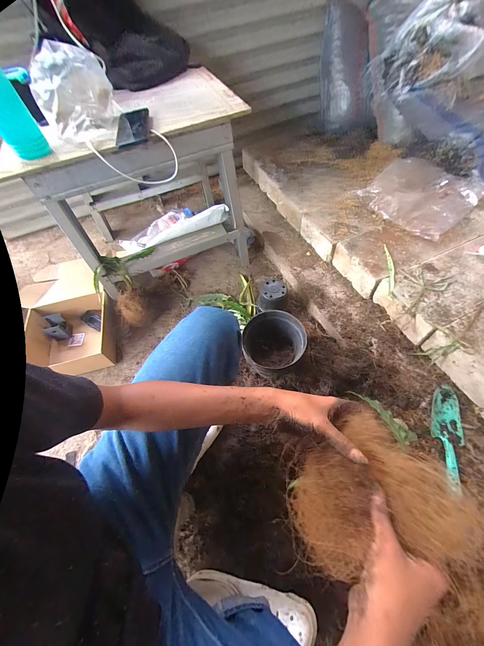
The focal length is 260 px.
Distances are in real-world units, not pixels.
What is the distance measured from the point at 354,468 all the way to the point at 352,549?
0.085 meters

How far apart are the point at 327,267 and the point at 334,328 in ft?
0.874

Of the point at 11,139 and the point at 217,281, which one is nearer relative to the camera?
the point at 11,139

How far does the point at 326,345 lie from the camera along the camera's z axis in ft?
2.738

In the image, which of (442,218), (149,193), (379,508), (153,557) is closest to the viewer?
(379,508)

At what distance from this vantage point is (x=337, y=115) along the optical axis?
135.8cm

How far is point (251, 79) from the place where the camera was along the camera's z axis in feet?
3.828

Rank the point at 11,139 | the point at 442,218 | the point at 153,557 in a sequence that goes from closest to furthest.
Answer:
1. the point at 153,557
2. the point at 11,139
3. the point at 442,218

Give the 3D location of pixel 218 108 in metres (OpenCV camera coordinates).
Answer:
(-0.057, -0.521, 0.638)

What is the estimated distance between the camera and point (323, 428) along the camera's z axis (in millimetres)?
344

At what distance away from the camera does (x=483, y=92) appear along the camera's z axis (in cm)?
91.6

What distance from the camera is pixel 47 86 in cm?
51.9

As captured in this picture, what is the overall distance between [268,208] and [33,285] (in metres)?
1.063

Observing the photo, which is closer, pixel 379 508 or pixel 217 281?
pixel 379 508

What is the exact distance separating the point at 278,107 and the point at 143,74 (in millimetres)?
917

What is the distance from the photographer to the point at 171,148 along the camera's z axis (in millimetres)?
608

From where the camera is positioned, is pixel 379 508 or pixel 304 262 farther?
pixel 304 262

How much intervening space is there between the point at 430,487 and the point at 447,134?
1.300 metres

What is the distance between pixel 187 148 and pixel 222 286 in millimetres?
507

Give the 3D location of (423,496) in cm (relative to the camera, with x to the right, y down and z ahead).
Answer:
(20.1, 19.2, 29.0)

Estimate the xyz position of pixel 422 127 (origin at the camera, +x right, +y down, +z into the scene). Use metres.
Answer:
(0.717, -0.774, 1.038)

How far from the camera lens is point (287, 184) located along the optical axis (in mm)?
1128

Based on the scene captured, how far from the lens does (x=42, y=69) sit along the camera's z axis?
50.1 centimetres
